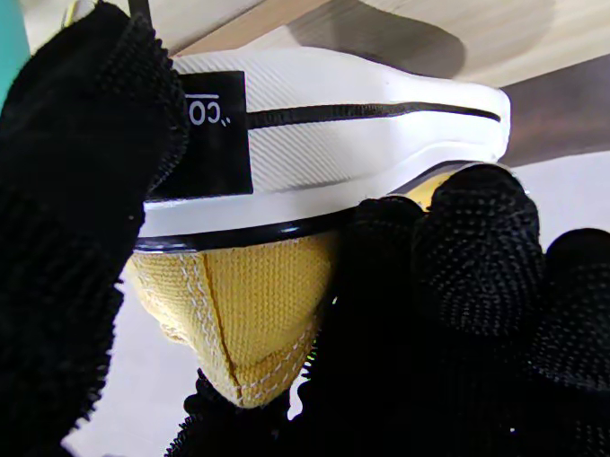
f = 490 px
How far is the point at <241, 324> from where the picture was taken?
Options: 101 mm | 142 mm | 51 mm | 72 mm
101 mm
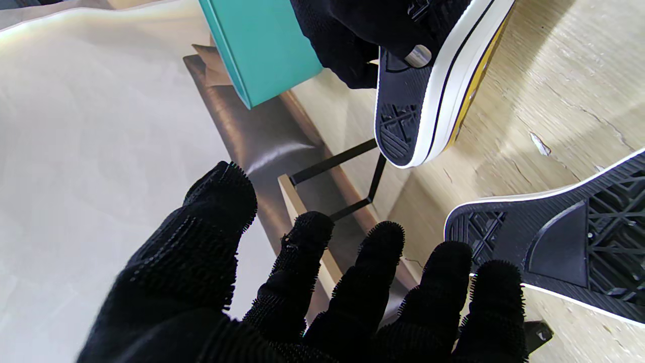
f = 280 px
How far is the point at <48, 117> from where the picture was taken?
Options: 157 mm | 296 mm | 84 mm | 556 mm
556 mm
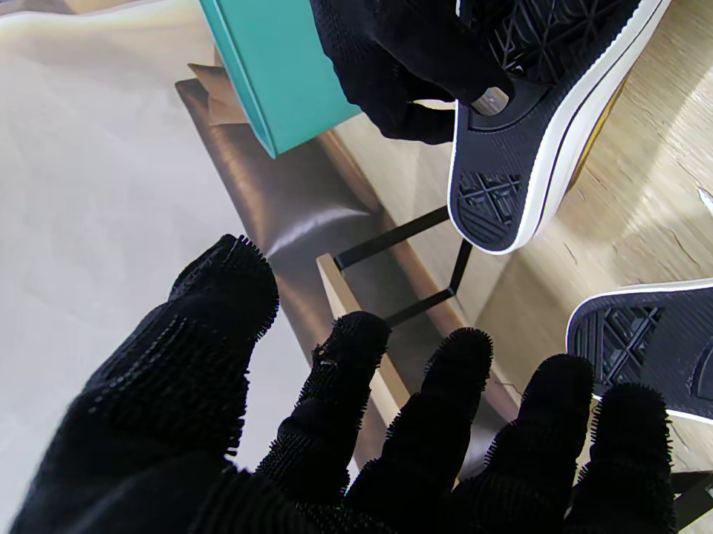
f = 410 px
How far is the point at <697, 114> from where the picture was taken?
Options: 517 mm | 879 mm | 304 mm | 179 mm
179 mm
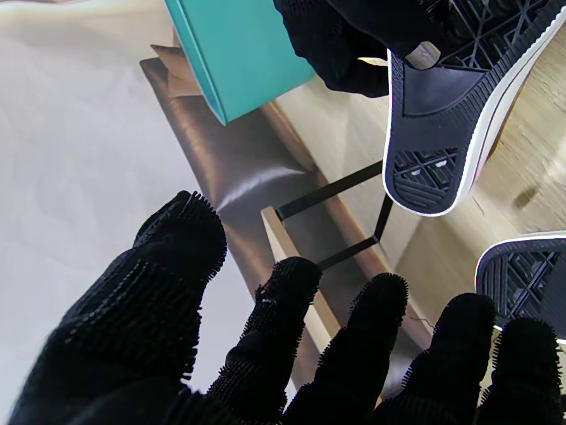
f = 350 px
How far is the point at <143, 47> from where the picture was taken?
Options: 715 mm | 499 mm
715 mm
